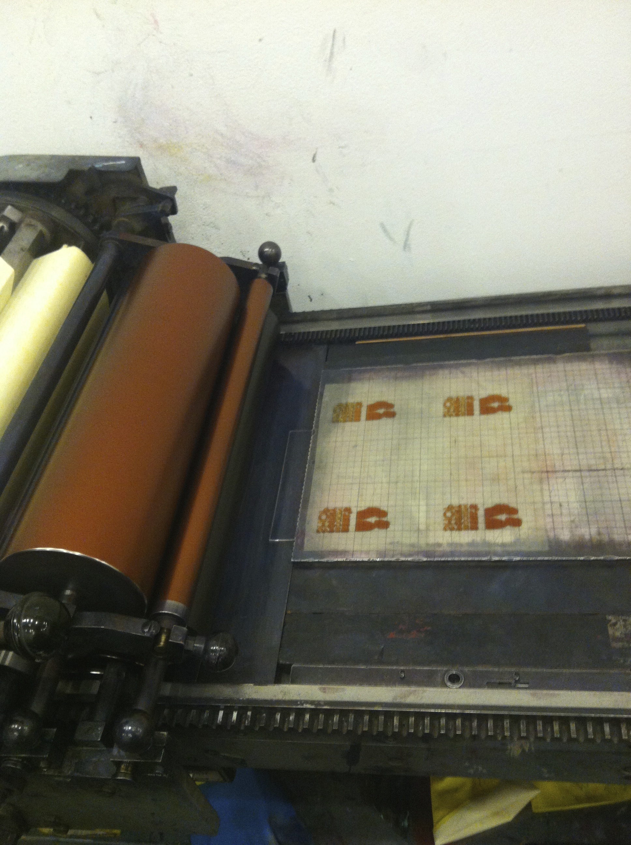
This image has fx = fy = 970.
Distance of the orange ink roller located at (214, 461) from the lens? Use m. 1.24 meters, roughly.
